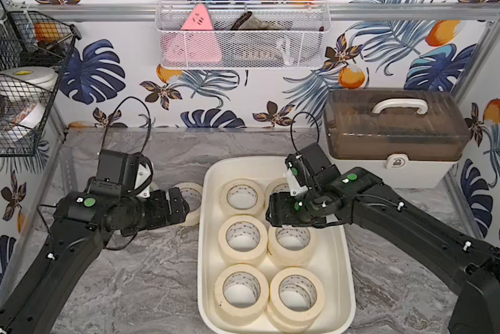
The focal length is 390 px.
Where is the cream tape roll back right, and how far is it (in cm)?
(243, 197), 106.6 cm
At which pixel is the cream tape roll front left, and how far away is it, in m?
(242, 292), 0.907 m
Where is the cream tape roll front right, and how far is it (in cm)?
(297, 298), 90.0 cm
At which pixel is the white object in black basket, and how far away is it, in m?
(20, 93), 0.823 m
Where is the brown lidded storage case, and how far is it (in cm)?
(422, 132), 109.9 cm
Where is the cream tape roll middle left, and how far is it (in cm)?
(242, 239), 98.6 cm
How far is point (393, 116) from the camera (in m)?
0.96
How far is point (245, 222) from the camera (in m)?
0.94
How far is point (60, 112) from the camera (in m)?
1.21
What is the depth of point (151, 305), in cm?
89.2
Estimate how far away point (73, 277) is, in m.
0.50
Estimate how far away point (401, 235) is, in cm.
53.6
